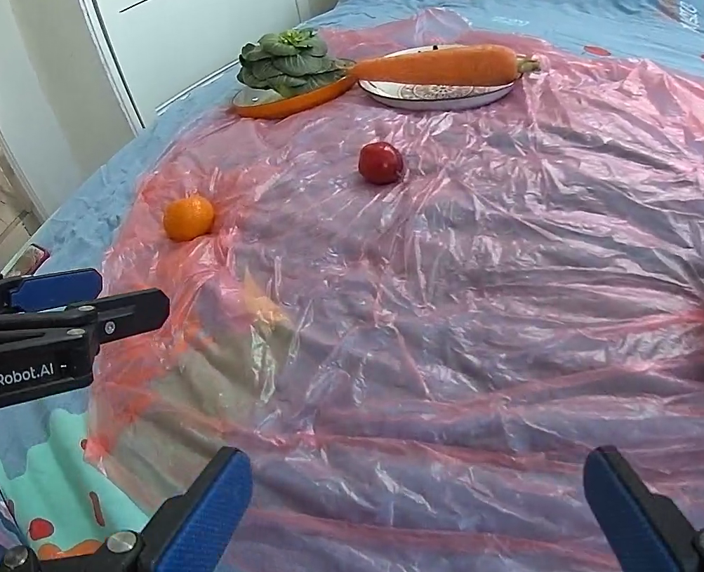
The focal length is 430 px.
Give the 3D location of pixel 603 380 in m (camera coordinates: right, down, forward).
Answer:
(0.119, 0.044, 0.177)

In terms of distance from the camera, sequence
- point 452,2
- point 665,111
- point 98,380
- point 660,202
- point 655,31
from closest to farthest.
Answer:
point 660,202 < point 98,380 < point 665,111 < point 655,31 < point 452,2

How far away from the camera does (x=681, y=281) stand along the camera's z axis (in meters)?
0.206

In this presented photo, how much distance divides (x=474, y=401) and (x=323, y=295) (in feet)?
0.376

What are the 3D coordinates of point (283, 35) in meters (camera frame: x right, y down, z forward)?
(-0.100, -0.327, 0.494)

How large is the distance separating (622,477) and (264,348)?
205 millimetres

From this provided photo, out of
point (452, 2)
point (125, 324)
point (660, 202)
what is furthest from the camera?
point (452, 2)

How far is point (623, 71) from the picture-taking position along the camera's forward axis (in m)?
0.403

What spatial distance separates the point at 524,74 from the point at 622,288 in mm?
320

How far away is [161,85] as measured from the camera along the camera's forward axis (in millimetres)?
983

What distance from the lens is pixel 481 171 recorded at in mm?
307

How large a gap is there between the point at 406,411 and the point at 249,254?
0.172 meters

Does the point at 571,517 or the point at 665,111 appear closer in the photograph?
the point at 571,517

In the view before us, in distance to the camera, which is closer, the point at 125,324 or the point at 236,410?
the point at 125,324

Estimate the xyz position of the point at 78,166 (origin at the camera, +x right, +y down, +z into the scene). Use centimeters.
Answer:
(-102.2, -45.7, 132.8)

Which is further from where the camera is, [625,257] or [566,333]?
[625,257]

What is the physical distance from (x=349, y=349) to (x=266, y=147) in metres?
0.264

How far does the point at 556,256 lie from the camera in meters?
0.237

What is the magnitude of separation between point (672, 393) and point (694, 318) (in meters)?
0.063

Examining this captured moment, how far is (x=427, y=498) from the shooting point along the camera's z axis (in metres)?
0.165

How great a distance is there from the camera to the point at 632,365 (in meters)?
0.178

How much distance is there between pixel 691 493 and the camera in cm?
12.4

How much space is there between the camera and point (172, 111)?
25.56 inches
